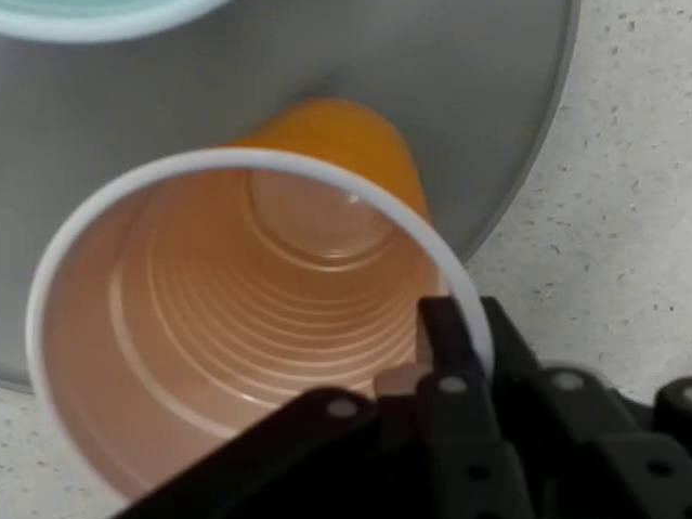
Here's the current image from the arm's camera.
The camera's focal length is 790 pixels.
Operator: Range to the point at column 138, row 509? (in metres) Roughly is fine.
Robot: 0.10 metres
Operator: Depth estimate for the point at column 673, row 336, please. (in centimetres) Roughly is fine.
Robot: 32 centimetres
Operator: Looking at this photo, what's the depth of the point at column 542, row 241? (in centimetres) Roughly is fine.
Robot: 29 centimetres
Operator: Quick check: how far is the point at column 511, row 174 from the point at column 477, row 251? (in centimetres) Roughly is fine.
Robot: 3 centimetres
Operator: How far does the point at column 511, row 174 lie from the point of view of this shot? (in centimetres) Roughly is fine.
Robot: 27 centimetres
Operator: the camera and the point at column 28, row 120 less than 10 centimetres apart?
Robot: no
